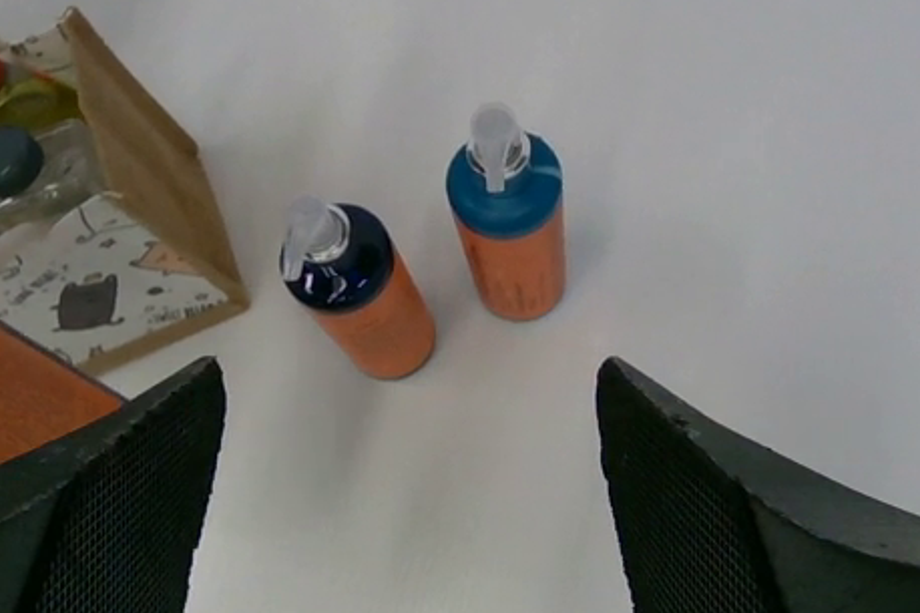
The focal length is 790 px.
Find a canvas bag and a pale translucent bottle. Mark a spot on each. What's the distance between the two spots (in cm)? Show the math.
Canvas bag: at (133, 274), depth ≈ 46.3 cm
Pale translucent bottle: at (17, 175), depth ≈ 37.5 cm
Offset in the image plane ≈ 5.4 cm
Depth offset = 46.3 − 37.5 = 8.8 cm
Total distance = √(offset in the image plane² + depth offset²) = √(5.4² + 8.8²) = 10.3 cm
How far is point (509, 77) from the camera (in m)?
0.559
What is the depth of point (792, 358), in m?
0.448
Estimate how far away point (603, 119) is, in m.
0.532
